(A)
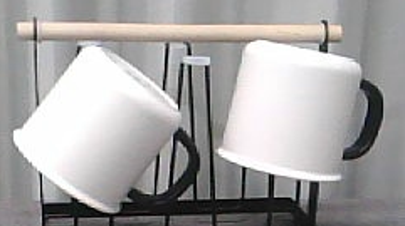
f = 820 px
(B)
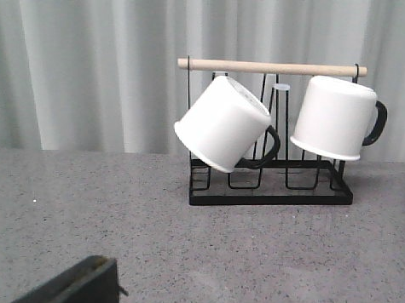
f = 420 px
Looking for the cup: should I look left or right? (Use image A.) Left.
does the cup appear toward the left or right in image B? Right.
